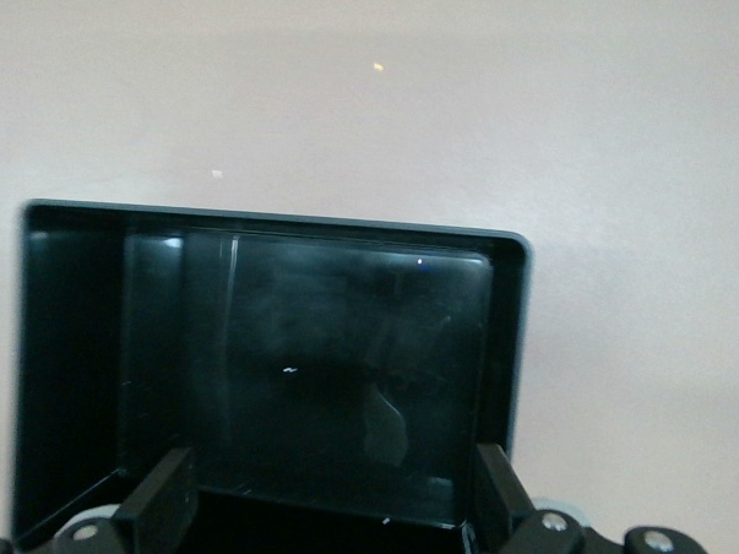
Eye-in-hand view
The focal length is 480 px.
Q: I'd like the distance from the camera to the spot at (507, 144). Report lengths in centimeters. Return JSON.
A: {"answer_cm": 35.6}
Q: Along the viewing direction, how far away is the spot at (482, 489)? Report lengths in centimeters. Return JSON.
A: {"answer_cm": 13.7}
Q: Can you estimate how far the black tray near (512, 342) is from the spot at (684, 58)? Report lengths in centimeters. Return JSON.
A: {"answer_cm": 24.3}
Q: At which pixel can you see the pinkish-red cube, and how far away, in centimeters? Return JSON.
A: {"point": null, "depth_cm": null}
